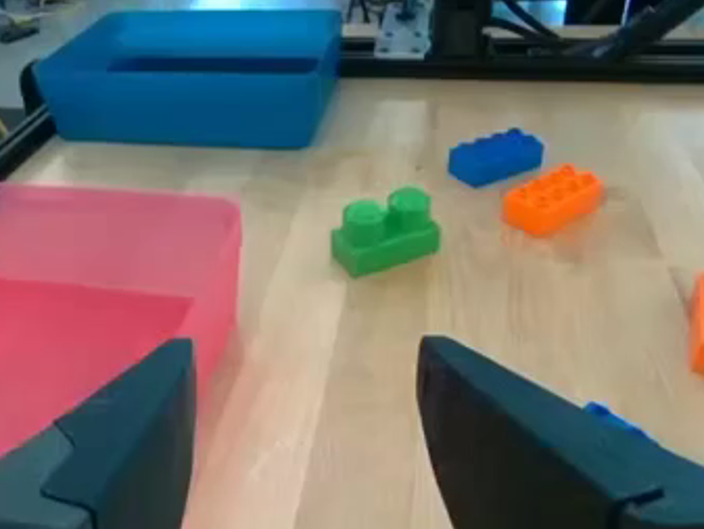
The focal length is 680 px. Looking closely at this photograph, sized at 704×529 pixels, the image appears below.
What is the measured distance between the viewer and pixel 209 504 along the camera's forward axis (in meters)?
0.29

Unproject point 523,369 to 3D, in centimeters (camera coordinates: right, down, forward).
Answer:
(8.6, 5.4, 36.6)

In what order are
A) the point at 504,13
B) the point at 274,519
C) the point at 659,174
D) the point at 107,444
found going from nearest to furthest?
the point at 107,444, the point at 274,519, the point at 659,174, the point at 504,13

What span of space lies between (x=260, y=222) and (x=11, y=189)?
0.17 metres

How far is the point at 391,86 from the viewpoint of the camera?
0.69m

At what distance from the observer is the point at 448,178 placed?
1.755 ft

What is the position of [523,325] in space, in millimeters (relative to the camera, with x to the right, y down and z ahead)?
(93, 34, 395)

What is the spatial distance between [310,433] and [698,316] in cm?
21.0

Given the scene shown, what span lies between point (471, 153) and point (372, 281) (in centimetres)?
15.1

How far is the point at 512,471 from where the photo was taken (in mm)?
79

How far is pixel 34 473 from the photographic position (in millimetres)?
61

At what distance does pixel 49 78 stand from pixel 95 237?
23.2cm

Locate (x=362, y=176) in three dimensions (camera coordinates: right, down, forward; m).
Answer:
(0.006, -0.068, 0.536)

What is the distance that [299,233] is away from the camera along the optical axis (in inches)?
18.52

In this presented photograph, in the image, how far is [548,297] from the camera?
1.367 feet

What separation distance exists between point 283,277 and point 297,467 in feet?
0.48

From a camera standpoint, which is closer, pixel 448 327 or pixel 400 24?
pixel 448 327

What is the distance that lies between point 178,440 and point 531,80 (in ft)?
2.19

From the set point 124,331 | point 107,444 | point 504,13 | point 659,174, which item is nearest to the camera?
point 107,444

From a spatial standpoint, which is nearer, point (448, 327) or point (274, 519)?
point (274, 519)

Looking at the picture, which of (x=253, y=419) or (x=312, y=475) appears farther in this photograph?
(x=253, y=419)

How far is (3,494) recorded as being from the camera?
0.06 meters

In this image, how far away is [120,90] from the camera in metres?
0.55
